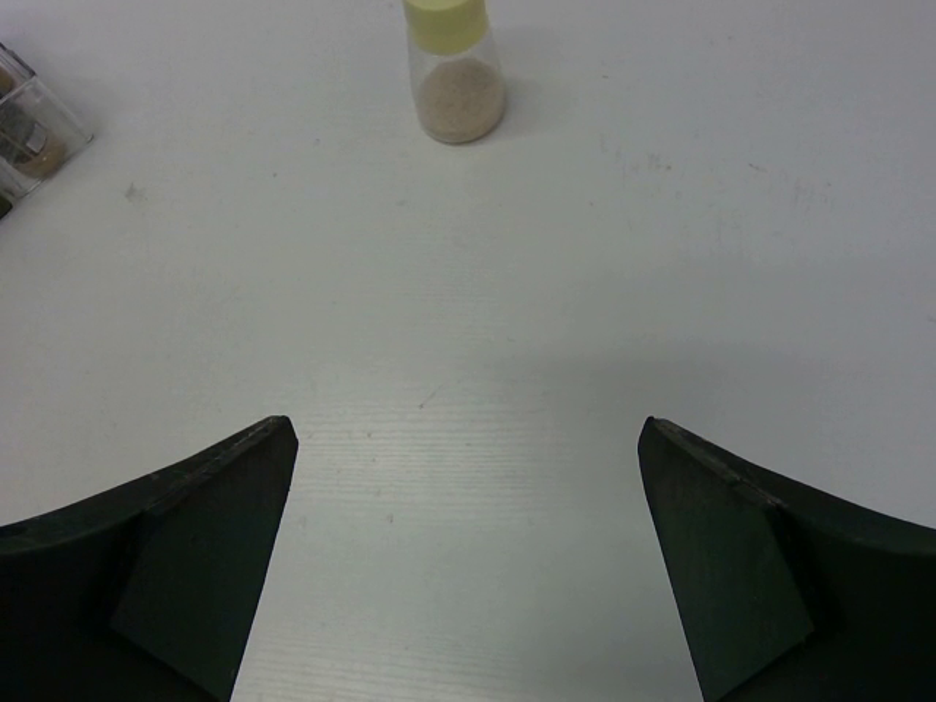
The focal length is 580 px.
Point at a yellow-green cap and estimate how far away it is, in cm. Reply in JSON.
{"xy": [446, 28], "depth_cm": 31.3}
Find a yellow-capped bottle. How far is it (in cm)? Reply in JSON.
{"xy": [459, 94], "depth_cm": 36.0}
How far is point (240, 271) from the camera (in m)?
0.389
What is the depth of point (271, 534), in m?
0.133
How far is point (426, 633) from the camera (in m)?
0.311
